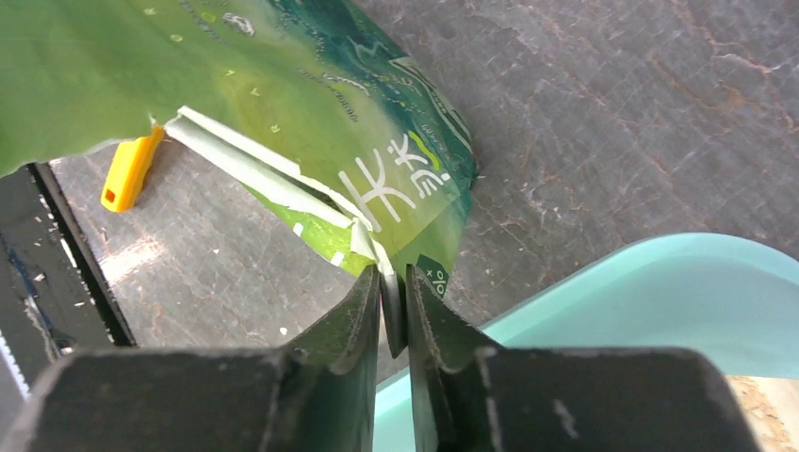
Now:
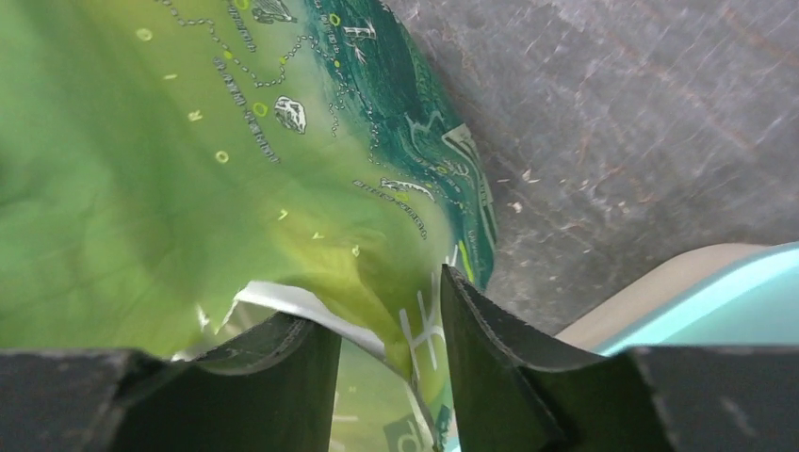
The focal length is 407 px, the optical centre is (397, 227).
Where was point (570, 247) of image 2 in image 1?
[506, 243]
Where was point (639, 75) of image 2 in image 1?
[579, 98]
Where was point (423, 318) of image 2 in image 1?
moved
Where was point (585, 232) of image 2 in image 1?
[521, 230]
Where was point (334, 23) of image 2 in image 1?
out of view
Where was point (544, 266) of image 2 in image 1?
[480, 258]
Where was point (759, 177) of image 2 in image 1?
[675, 201]
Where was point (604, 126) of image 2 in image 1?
[546, 137]
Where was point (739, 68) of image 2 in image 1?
[661, 104]
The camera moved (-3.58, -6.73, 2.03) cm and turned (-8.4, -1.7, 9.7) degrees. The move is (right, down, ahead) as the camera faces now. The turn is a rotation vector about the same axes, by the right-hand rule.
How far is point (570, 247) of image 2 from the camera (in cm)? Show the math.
Match in image 1: (506, 243)
Lens distortion: small
Without the rotation = (506, 243) rotated by (8.4, 1.7, -9.7) degrees = (516, 163)
Disparity in y = 163 - 247 = -84 px
Pixels from centre = 163 - 227 = -64 px
Depth = (focal length · move down - pixels from centre · move ahead) / disparity = (407 · (-6.73) - (-64) · 2.03) / (-84) = (-2739.11 - (-129.92)) / (-84) = -2609.19 / (-84) = 31.1 cm
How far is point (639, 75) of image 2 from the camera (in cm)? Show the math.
Match in image 1: (579, 98)
Lens distortion: small
Without the rotation = (579, 98) rotated by (8.4, 1.7, -9.7) degrees = (575, -7)
Disparity in y = -7 - 75 = -82 px
Pixels from centre = -7 - 227 = -234 px
Depth = (focal length · move down - pixels from centre · move ahead) / disparity = (407 · (-6.73) - (-234) · 2.03) / (-82) = (-2739.11 - (-475.02)) / (-82) = -2264.09 / (-82) = 27.6 cm
